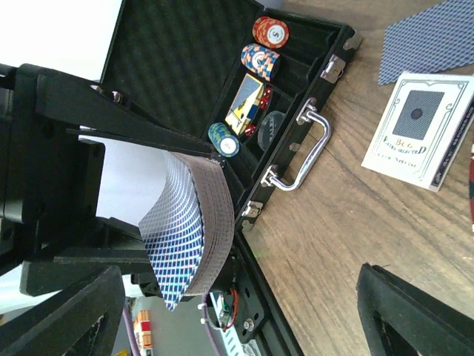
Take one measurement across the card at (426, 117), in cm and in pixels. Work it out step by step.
True size ≈ 9.0 cm
Endpoints: (400, 180), (445, 75)
Size in pixels = sqrt((445 - 400)^2 + (180 - 75)^2) = 114 px
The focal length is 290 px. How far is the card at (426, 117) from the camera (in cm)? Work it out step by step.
Distance = focal length * true size / size in pixels = 290 * 9.0 / 114 = 22.9 cm
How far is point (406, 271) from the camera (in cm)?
24.1
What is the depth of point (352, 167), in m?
0.307
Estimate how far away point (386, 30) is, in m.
0.302
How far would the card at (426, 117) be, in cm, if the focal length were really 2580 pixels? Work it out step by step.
Distance = focal length * true size / size in pixels = 2580 * 9.0 / 114 = 203.7 cm
